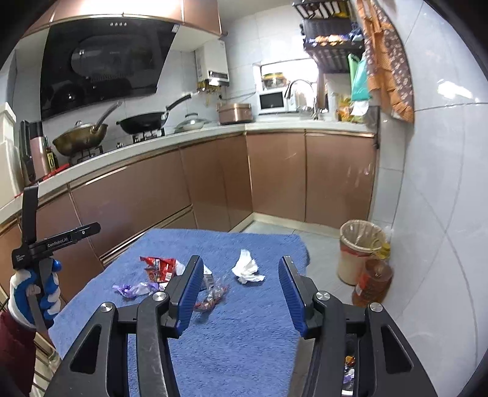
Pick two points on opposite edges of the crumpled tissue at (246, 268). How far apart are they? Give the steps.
Actual size ≈ 5.8 cm
Edge pixels: (234, 276), (256, 262)
Size in pixels = sqrt((256 - 234)^2 + (276 - 262)^2) = 26 px
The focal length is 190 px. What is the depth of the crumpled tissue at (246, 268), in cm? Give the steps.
Distance from the camera = focal length * actual size / size in pixels = 190 * 5.8 / 26 = 42.4 cm
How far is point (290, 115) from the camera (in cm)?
151.0
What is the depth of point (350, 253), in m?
0.766
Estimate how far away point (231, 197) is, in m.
1.289
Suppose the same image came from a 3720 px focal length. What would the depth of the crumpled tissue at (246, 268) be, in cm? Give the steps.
Distance from the camera = focal length * actual size / size in pixels = 3720 * 5.8 / 26 = 829.8 cm
